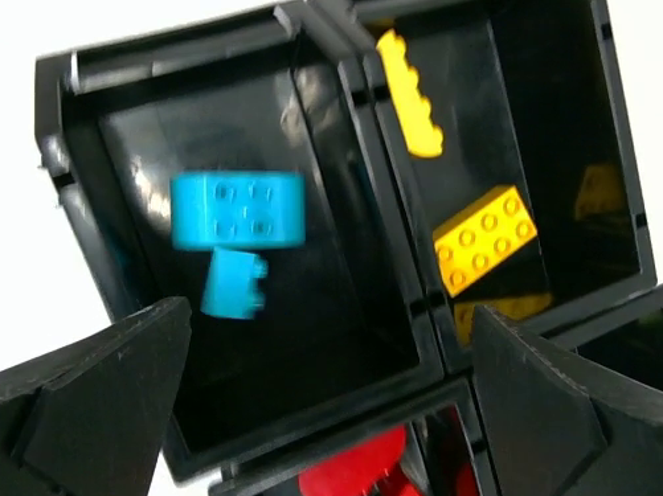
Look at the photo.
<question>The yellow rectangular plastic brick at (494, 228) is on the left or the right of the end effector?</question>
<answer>Right, as far as I can tell.</answer>
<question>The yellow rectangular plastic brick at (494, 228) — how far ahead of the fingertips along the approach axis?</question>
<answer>Around 11.7 centimetres to go.</answer>
